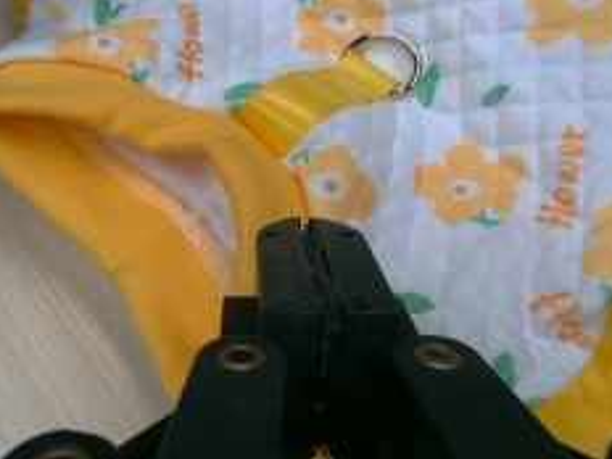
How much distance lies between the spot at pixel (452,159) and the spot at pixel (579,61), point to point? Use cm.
About 4.1 cm

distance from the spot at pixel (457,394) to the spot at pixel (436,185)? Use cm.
About 10.2 cm

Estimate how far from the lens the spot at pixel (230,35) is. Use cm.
About 17.8 cm

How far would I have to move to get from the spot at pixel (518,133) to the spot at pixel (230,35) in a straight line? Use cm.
About 9.0 cm

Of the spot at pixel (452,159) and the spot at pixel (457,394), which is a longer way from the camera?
The spot at pixel (452,159)

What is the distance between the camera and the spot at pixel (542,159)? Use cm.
About 15.7 cm

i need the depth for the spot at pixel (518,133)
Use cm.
About 16.3 cm

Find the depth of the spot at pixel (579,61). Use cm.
About 16.0 cm

